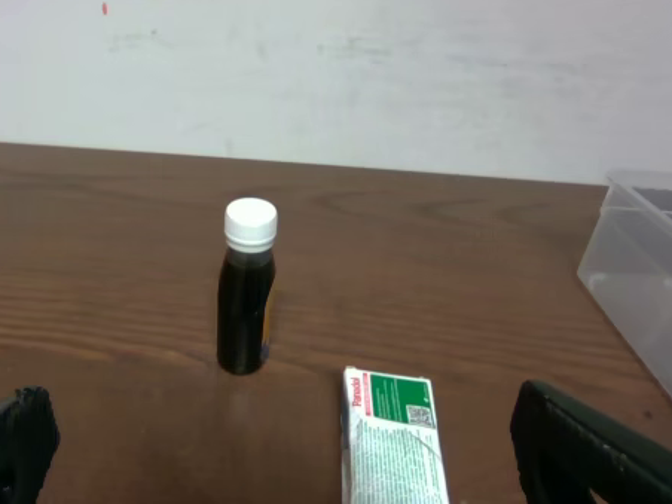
**Question:** To grab the small dark bottle, do I steer left or right?
[A] left [B] right
**Answer:** A

**Question:** How much should the hand move in the plane perpendicular to the gripper's axis to point right at the green-and-white box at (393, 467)?
[A] left 59 mm, down 131 mm [B] left 59 mm, up 131 mm [C] right 59 mm, down 131 mm [D] right 59 mm, up 131 mm
**Answer:** C

**Question:** The white cap, relative to the gripper: left side or right side?
[A] right [B] left
**Answer:** B

**Question:** How big is the sideways gap from the hand to the container at (663, 259), and which way?
[A] right 276 mm [B] left 276 mm
**Answer:** A

